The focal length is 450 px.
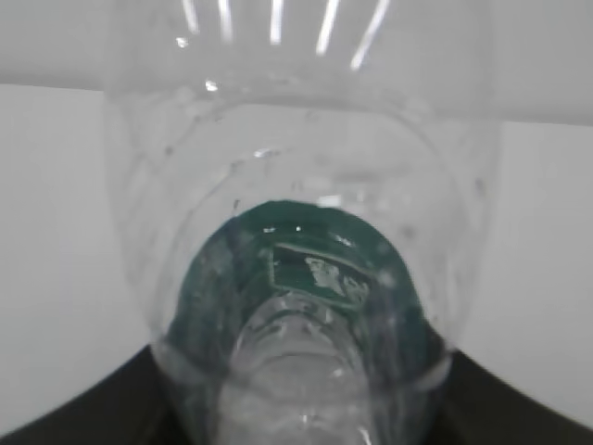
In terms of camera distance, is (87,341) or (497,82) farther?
(497,82)

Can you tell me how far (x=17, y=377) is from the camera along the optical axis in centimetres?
16.9

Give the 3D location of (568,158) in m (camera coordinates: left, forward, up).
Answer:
(-0.173, 0.294, 0.030)

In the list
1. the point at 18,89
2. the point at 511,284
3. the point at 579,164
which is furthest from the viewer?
the point at 18,89

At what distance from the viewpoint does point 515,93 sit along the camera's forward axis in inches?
14.00

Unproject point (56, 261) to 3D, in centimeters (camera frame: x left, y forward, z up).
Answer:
(11.5, 21.9, -2.7)

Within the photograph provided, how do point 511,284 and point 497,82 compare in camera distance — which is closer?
point 511,284

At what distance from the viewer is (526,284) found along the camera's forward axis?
0.675ft

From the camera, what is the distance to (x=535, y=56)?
1.104ft

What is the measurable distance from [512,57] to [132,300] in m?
0.310

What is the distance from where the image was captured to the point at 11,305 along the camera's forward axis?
0.647ft

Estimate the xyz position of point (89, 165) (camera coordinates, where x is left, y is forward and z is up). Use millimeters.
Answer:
(132, 289, 26)

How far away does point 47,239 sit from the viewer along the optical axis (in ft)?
0.761

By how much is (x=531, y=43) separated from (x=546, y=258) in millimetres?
188

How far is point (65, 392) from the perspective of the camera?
0.164m

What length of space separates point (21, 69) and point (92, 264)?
29.5 cm

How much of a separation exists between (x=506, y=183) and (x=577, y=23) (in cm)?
14.2

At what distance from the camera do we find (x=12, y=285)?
20.7 cm

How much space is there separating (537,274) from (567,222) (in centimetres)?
4.9

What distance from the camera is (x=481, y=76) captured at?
0.334 metres

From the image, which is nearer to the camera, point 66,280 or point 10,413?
point 10,413

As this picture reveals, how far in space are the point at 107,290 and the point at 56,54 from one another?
28.9 cm

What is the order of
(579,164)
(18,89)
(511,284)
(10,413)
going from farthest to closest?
1. (18,89)
2. (579,164)
3. (511,284)
4. (10,413)
